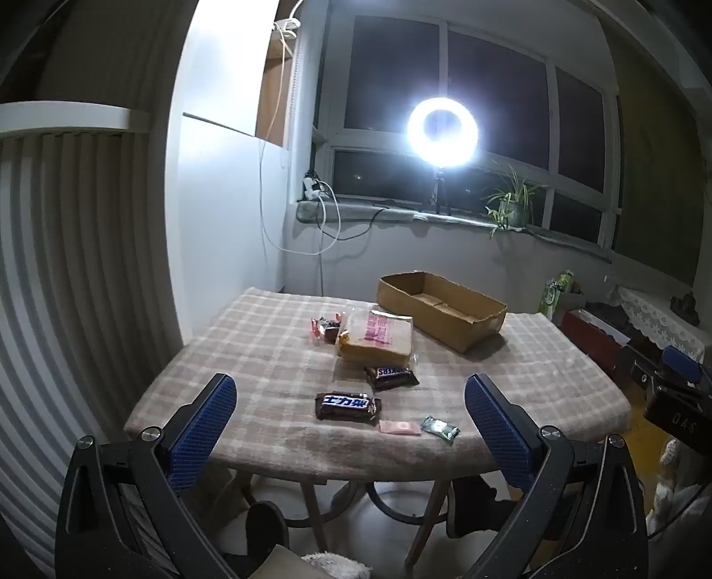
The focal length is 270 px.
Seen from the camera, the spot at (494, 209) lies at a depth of 1.001 m.
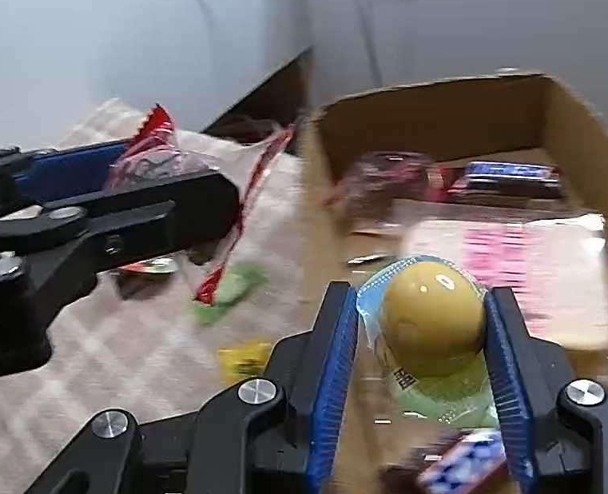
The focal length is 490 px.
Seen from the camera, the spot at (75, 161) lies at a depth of 0.166 m.
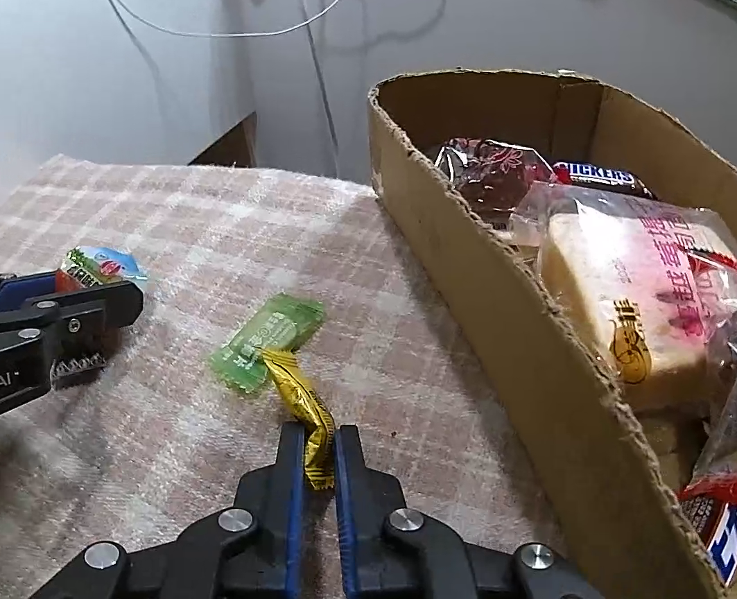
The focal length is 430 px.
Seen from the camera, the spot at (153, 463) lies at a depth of 0.124 m.
